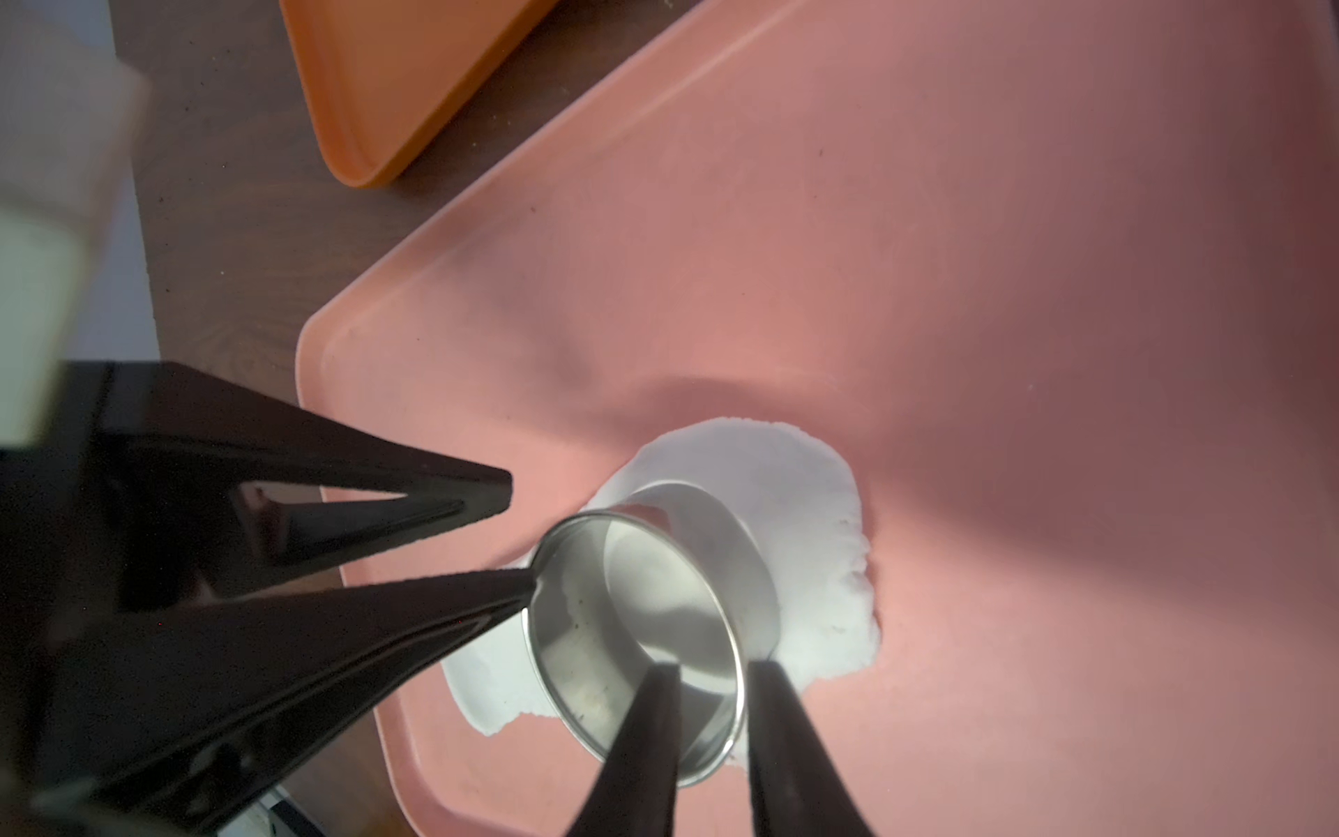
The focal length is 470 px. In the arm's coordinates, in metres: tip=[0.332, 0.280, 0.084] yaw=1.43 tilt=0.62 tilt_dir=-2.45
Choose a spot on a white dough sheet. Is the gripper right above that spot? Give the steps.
White dough sheet: at (778, 478)
Where the gripper would land: (765, 588)
Error right in the picture ≈ 0.001 m
Error up in the picture ≈ 0.030 m
Picture right, in the arm's axes = (cos(yaw), sin(yaw)) = (cos(1.43), sin(1.43)) = (0.140, 0.990)
Picture up, in the arm's axes = (-sin(yaw), cos(yaw)) = (-0.990, 0.140)
Move = error right * picture right + error up * picture up = 0.001 * (0.140, 0.990) + 0.030 * (-0.990, 0.140) = (-0.030, 0.005) m
Goal = tip + move = (0.332, 0.280) + (-0.030, 0.005) = (0.302, 0.285) m
Distance to move = sqrt((-0.030)^2 + 0.005^2) = 0.030 m
Lined up (within 0.02 m)? 0.030 >= 0.02, so no
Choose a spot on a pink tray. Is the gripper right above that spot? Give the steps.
Pink tray: at (959, 234)
Where the gripper would land: (765, 588)
Error right in the picture ≈ 0.047 m
Error up in the picture ≈ 0.094 m
Picture right, in the arm's axes = (cos(yaw), sin(yaw)) = (cos(1.43), sin(1.43)) = (0.140, 0.990)
Picture up, in the arm's axes = (-sin(yaw), cos(yaw)) = (-0.990, 0.140)
Move = error right * picture right + error up * picture up = 0.047 * (0.140, 0.990) + 0.094 * (-0.990, 0.140) = (-0.086, 0.060) m
Goal = tip + move = (0.332, 0.280) + (-0.086, 0.060) = (0.246, 0.340) m
Distance to move = sqrt((-0.086)^2 + 0.060^2) = 0.105 m
Lined up (within 0.02 m)? 0.105 >= 0.02, so no
